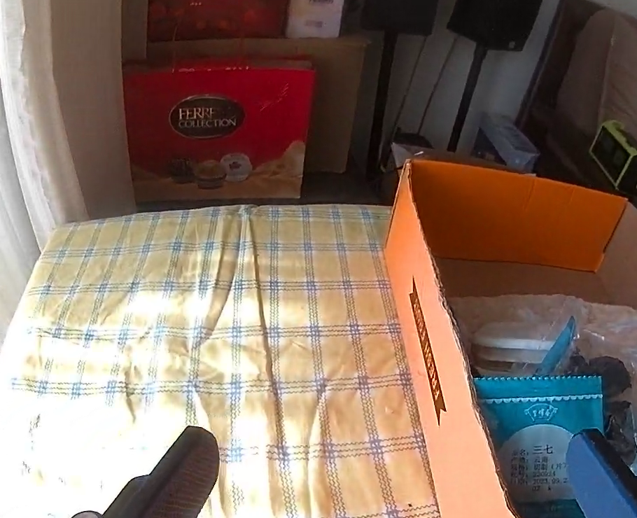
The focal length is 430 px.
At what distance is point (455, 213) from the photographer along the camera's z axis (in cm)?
35.7

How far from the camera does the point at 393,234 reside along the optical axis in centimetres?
34.9

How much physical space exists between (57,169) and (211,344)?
0.254 meters

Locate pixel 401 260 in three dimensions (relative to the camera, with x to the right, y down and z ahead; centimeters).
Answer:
(6.1, 0.0, 31.6)

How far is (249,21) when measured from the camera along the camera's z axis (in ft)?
2.040

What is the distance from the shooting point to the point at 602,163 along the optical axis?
2.196 ft

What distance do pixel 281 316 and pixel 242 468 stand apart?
122 millimetres

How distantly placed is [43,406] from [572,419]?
31.9cm

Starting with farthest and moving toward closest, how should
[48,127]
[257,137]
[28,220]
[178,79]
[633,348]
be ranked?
[257,137], [178,79], [28,220], [48,127], [633,348]

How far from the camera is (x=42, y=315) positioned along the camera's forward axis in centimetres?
29.9

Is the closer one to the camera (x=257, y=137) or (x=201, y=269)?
(x=201, y=269)

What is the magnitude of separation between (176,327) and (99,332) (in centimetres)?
6.3

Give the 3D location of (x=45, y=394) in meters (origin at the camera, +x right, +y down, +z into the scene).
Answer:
(-0.197, 0.085, 0.250)

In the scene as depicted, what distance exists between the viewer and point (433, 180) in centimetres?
33.7

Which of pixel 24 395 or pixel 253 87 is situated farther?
pixel 253 87

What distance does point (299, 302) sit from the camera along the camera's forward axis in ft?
1.094

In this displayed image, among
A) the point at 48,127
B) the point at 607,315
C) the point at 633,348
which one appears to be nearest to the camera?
the point at 633,348

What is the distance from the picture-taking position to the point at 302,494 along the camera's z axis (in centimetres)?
21.7

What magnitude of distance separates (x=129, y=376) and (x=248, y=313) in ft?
0.328

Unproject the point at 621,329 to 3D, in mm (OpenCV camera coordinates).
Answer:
(201, 43, 236)

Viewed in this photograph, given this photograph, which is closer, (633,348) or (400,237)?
(633,348)

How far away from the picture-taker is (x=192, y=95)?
0.610 meters

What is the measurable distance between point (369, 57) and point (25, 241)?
81.2 centimetres
